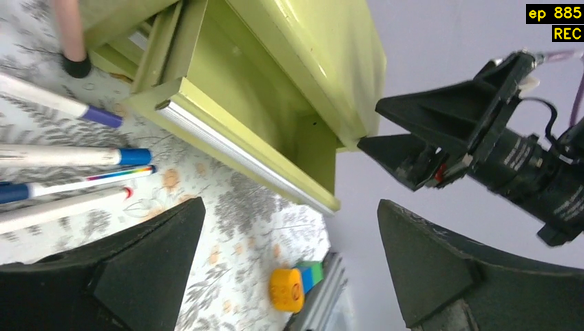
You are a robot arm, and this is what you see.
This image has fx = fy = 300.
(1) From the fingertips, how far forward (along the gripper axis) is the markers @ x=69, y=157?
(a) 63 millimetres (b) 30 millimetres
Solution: (a) 63 millimetres
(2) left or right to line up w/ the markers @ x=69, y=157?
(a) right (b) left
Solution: (b) left
